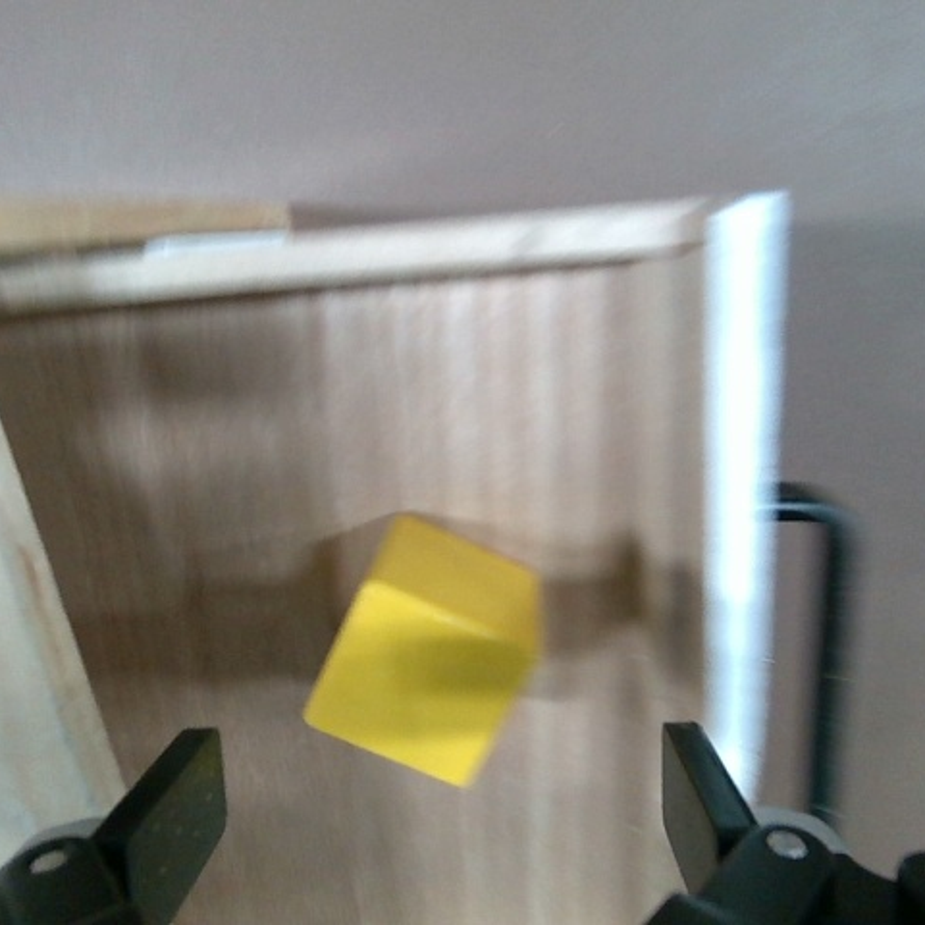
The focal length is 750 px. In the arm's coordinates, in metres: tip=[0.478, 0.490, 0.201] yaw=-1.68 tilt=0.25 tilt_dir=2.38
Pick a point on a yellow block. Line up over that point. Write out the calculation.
Yellow block: pixel (426, 650)
Where the gripper would land: (462, 676)
Error right in the picture ≈ -0.008 m
Error up in the picture ≈ 0.007 m
Picture right, in the arm's axes = (cos(yaw), sin(yaw)) = (cos(-1.68), sin(-1.68)) = (-0.109, -0.994)
Picture up, in the arm's axes = (-sin(yaw), cos(yaw)) = (0.994, -0.109)
Move = error right * picture right + error up * picture up = -0.008 * (-0.109, -0.994) + 0.007 * (0.994, -0.109) = (0.008, 0.007) m
New position = tip + move = (0.478, 0.490) + (0.008, 0.007) = (0.486, 0.497) m
Distance to move = sqrt(0.008^2 + 0.007^2) = 0.011 m
Lined up before the move (within 0.02 m)? 0.011 < 0.02, so yes
